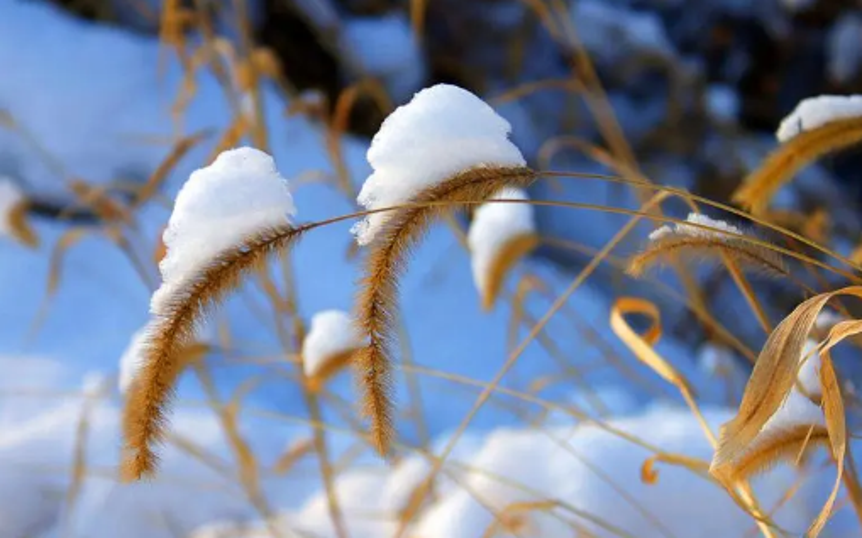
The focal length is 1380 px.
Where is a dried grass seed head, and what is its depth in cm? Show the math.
Pixel: (200, 279)
Edge pixels: (122, 472), (258, 151)
Apparent span = √((258 − 122)² + (472 − 151)²) = 349 px
Real span ≈ 6.6 cm
Distance from the camera = focal length × real span / apparent span = 1380 × 6.6 / 349 = 26.1 cm
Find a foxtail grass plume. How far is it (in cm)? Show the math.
Pixel: (432, 183)
Edge pixels: (371, 437), (463, 92)
Apparent span = √((463 − 371)² + (437 − 92)²) = 357 px
Real span ≈ 6.7 cm
Distance from the camera = focal length × real span / apparent span = 1380 × 6.7 / 357 = 25.9 cm
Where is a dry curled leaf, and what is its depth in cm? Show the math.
Pixel: (646, 339)
Edge pixels: (618, 300), (688, 393)
Apparent span = √((688 − 618)² + (393 − 300)²) = 116 px
Real span ≈ 2.9 cm
Distance from the camera = focal length × real span / apparent span = 1380 × 2.9 / 116 = 34.5 cm
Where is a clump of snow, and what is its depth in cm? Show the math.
Pixel: (431, 149)
Edge pixels: (358, 198), (491, 109)
Apparent span = √((491 − 358)² + (198 − 109)²) = 160 px
Real span ≈ 3.1 cm
Distance from the camera = focal length × real span / apparent span = 1380 × 3.1 / 160 = 26.7 cm
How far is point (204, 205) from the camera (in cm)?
26.4
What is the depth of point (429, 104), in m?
0.269
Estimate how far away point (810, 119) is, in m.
0.324
